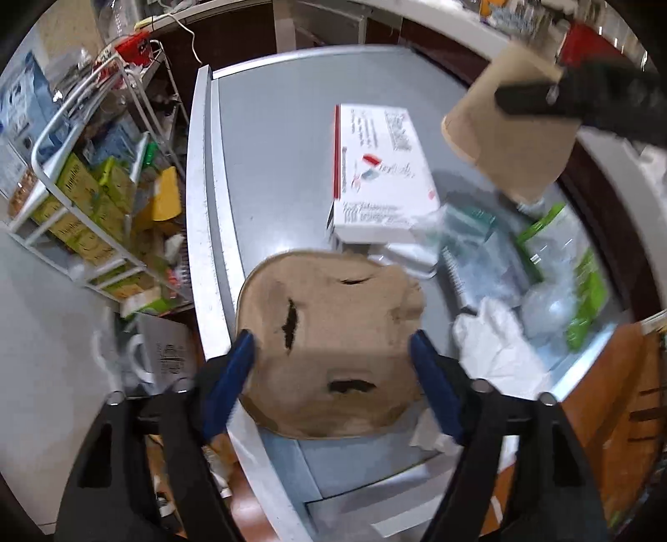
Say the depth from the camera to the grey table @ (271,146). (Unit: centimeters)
Around 21.2 cm

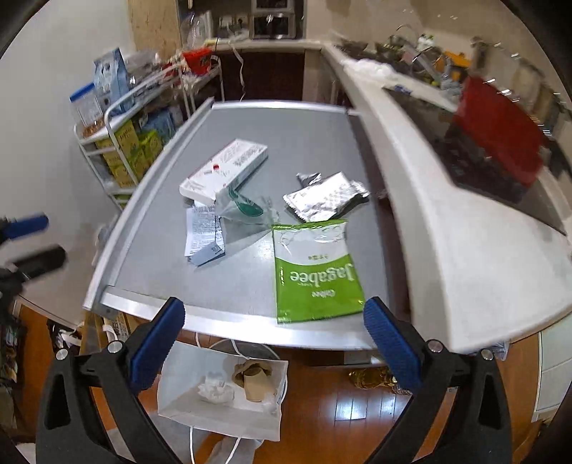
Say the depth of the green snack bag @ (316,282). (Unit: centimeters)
Around 23.3 cm

